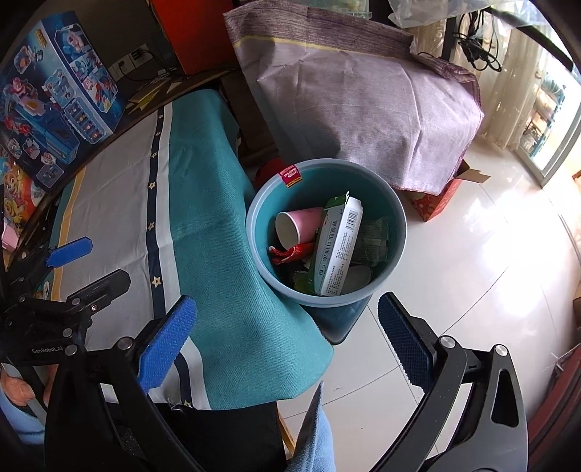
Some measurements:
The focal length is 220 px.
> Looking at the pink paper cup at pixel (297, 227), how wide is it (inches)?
3.0 in
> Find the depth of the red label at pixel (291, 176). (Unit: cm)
36.0 cm
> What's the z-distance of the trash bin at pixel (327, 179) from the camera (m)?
0.375 m
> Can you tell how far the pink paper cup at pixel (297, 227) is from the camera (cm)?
35.7 cm
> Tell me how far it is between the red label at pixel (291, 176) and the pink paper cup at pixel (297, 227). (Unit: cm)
8.5 cm
